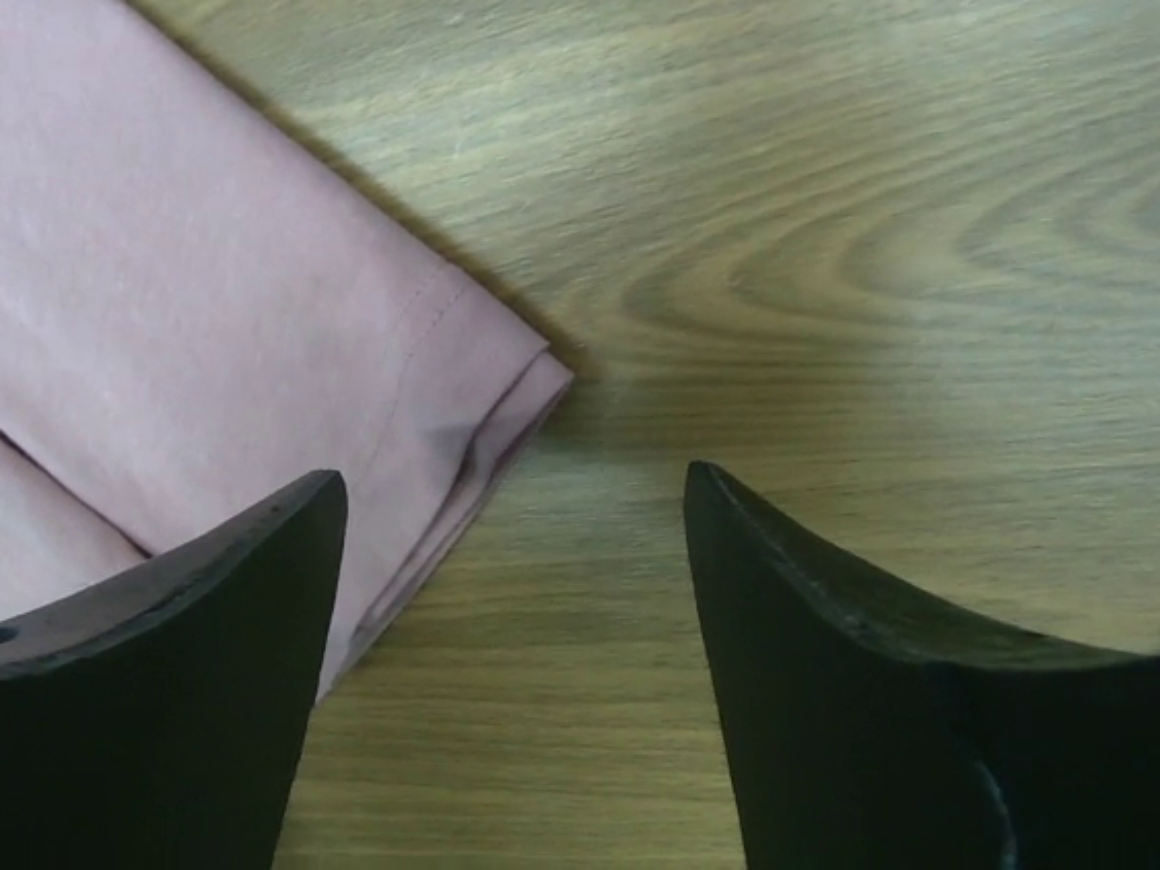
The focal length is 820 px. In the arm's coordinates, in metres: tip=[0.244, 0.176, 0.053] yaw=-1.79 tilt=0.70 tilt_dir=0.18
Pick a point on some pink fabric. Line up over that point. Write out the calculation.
Pink fabric: pixel (147, 318)
Spot straight below the gripper: (559, 439)
Gap right in the image: about -0.105 m
Gap up in the image: about 0.023 m
Image right, in the arm's axes = (cos(yaw), sin(yaw)) = (cos(-1.79), sin(-1.79)) = (-0.217, -0.976)
Image up, in the arm's axes = (-sin(yaw), cos(yaw)) = (0.976, -0.217)
Move = gap right * image right + gap up * image up = -0.105 * (-0.217, -0.976) + 0.023 * (0.976, -0.217) = (0.045, 0.097) m
Target = tip + move = (0.244, 0.176) + (0.045, 0.097) = (0.289, 0.273) m
Distance to move = sqrt(0.045^2 + 0.097^2) = 0.107 m
Lined up to begin with (within 0.02 m)? 0.107 >= 0.02, so no
